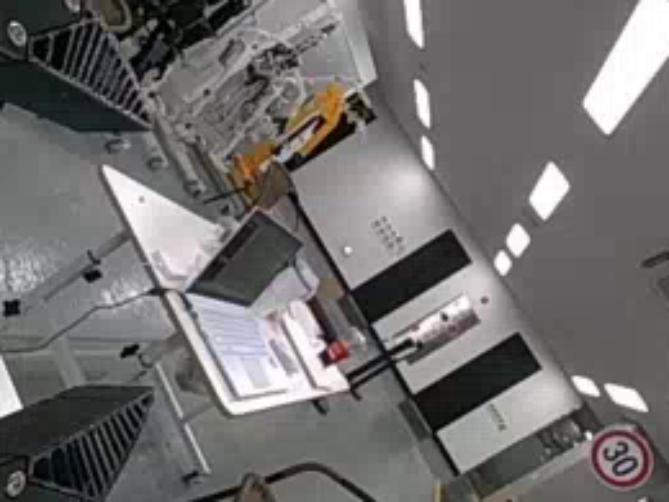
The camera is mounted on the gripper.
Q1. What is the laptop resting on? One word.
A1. Table

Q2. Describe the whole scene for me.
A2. The camera is tilted, looking across a room with a grey floor, pale walls and bright ceiling lights. A white table with an open laptop, papers and a small red item stands near the middle, with a yellow-orange robot arm beyond it. Dark slatted gripper parts show at the left edge, and a round red-rimmed sign reading 30 is at the lower right.

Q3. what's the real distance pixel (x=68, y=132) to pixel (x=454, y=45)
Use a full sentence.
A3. The estimated distance from pixel (x=454, y=45) to pixel (x=68, y=132) is 3.65 m.

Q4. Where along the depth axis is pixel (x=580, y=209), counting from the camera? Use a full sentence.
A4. Pixel (x=580, y=209) is at a depth of 4.77 m.

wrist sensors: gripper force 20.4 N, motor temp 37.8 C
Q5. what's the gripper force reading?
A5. The gripper force is 20.4 N.

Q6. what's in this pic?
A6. A tilted view of an indoor workspace with a white table holding an open laptop and papers, and a yellow-orange robot arm behind it.

